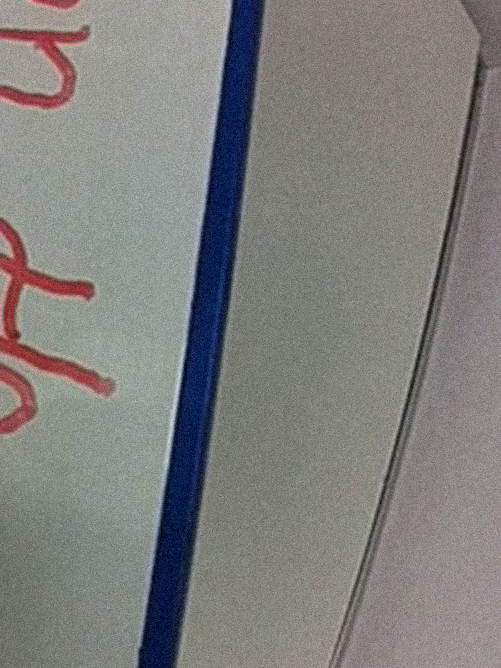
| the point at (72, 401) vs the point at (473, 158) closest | The point at (72, 401) |
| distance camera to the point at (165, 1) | 15.4 cm |
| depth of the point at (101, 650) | 12.4 cm |
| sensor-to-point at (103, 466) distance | 13.2 cm |
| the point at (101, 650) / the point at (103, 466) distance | 3.0 cm |
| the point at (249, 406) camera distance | 46.2 cm |
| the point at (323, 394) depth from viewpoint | 52.2 cm |
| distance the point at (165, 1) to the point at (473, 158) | 67.5 cm |
